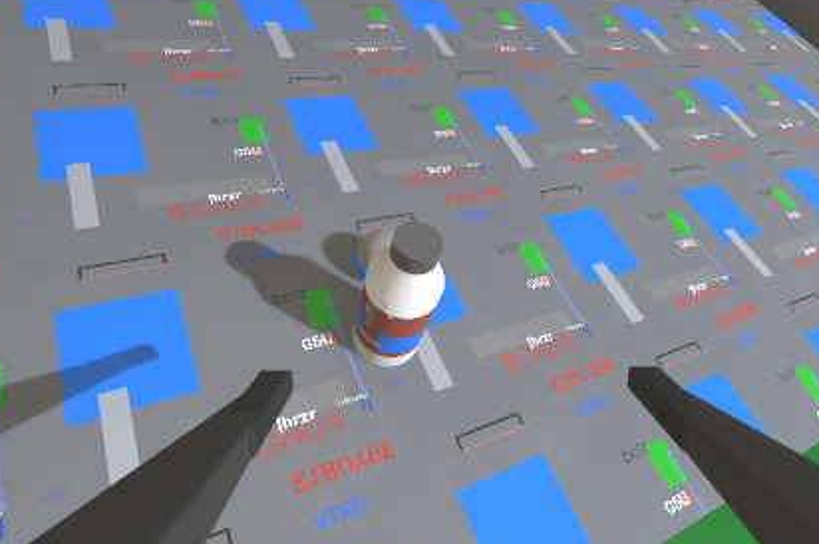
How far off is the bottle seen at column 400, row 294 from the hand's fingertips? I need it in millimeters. 149 mm
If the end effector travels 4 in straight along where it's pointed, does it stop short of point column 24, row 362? yes
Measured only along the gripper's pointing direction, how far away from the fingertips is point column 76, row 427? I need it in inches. 5 in
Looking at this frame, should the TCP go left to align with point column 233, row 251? yes
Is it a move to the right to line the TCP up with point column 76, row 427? no
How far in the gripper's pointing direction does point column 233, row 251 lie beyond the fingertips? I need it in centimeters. 24 cm
